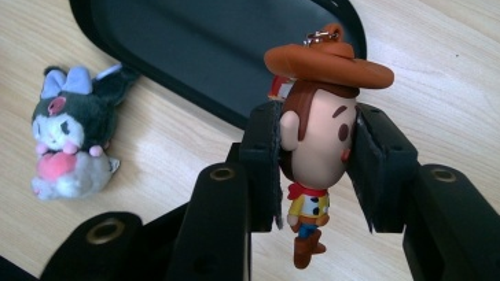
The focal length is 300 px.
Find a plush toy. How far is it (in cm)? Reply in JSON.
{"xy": [73, 115], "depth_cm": 25.1}
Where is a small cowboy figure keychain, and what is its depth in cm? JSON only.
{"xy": [317, 65], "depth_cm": 8.4}
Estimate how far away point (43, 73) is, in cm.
29.0
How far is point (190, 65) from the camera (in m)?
0.295
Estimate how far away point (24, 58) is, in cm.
31.1
